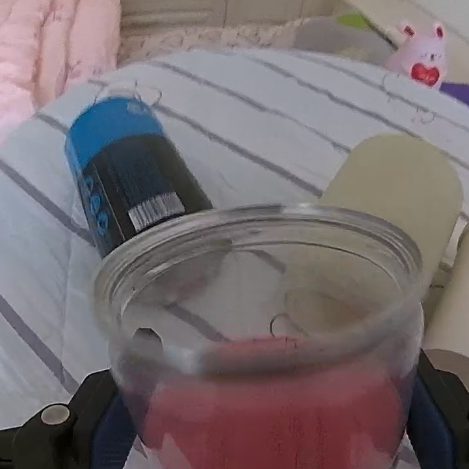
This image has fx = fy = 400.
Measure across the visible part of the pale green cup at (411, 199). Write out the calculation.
Physical size ~ 7.0 cm
Opposite edges: (350, 153), (453, 230)
Apparent size = sqrt((453 - 350)**2 + (230 - 153)**2) = 129 px
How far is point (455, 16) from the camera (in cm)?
133.6
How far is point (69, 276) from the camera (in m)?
0.206
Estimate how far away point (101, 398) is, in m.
0.079
